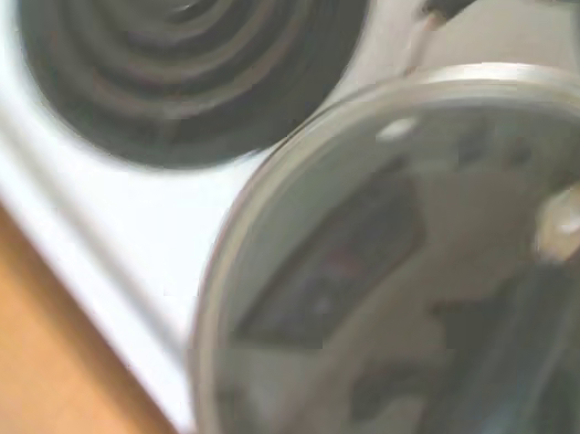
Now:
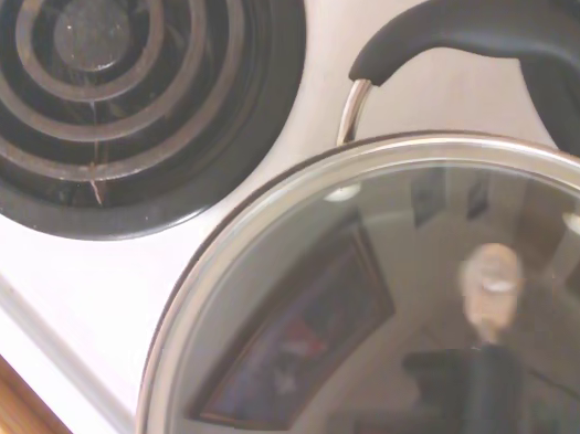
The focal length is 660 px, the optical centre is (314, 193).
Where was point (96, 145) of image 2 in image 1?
[170, 83]
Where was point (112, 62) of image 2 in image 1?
[194, 1]
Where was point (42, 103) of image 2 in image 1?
[125, 37]
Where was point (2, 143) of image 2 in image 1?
[87, 72]
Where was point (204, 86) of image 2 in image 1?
[277, 30]
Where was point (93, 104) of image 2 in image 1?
[172, 41]
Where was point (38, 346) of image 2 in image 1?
[107, 262]
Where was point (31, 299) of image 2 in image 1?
[103, 219]
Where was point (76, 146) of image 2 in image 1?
[154, 79]
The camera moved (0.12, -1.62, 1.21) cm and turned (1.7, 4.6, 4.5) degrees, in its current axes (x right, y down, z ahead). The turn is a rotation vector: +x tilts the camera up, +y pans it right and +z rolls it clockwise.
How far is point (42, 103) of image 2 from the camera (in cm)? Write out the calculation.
Match in image 1: (125, 37)
Lens distortion: small
Without the rotation = (125, 37) rotated by (-1.7, -4.6, -4.5) degrees = (56, 71)
Parallax in y = 71 - 103 = -32 px
Pixels from centre = 71 - 193 = -122 px
Depth = (focal length × move down - pixels from centre × move ahead) / parallax = (660 × (-1.62) - (-122) × 1.21) / (-32) = (-1069.2 - (-147.62)) / (-32) = -921.58 / (-32) = 28.8 cm
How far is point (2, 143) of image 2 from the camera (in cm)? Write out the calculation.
Match in image 1: (87, 72)
Lens distortion: small
Without the rotation = (87, 72) rotated by (-1.7, -4.6, -4.5) degrees = (19, 109)
Parallax in y = 109 - 143 = -34 px
Pixels from centre = 109 - 193 = -84 px
Depth = (focal length × move down - pixels from centre × move ahead) / parallax = (660 × (-1.62) - (-84) × 1.21) / (-34) = (-1069.2 - (-101.64)) / (-34) = -967.56 / (-34) = 28.5 cm
